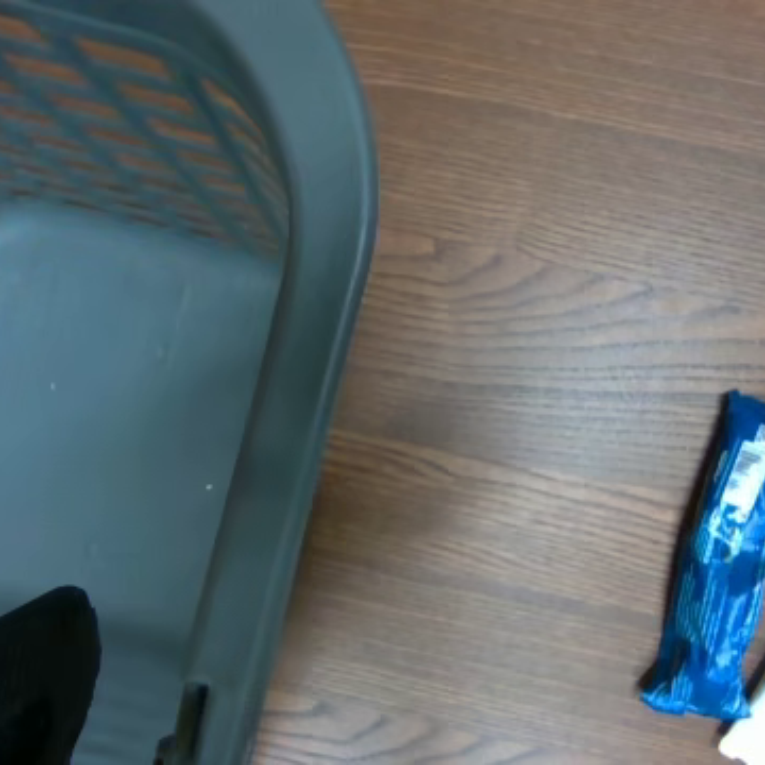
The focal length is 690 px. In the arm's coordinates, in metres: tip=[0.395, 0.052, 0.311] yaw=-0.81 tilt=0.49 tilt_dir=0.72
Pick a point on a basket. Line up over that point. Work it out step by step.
Basket: at (73, 173)
Spot straight below the gripper: (438, 458)
Gap right in the image ≈ -0.177 m
Gap up in the image ≈ 0.142 m
Image right, in the arm's axes = (cos(yaw), sin(yaw)) = (cos(-0.81), sin(-0.81)) = (0.689, -0.724)
Image up, in the arm's axes = (-sin(yaw), cos(yaw)) = (0.724, 0.689)
Move = gap right × image right + gap up × image up = -0.177 × (0.689, -0.724) + 0.142 × (0.724, 0.689) = (-0.019, 0.226) m
Target = tip + move = (0.395, 0.052) + (-0.019, 0.226) = (0.376, 0.278) m
Length of the move = √((-0.019)² + 0.226²) = 0.227 m
Lined up before moving (within 0.02 m)? 0.227 ≥ 0.02, so no
